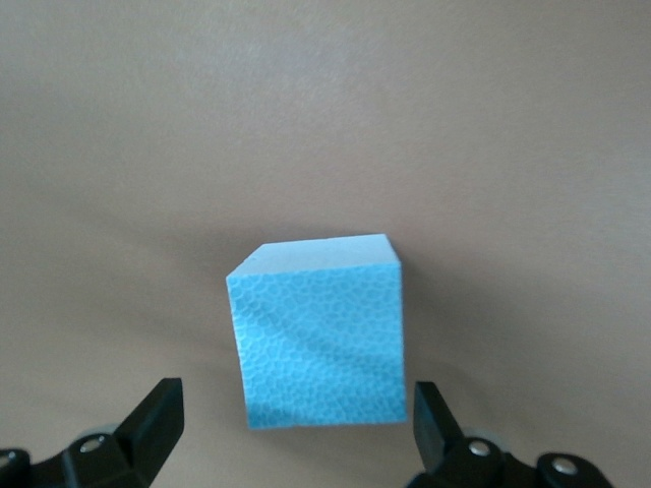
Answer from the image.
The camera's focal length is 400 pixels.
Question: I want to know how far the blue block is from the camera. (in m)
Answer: approximately 0.137 m

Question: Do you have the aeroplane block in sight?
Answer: no

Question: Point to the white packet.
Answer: I'd need a view that shows the white packet, and this one doesn't.

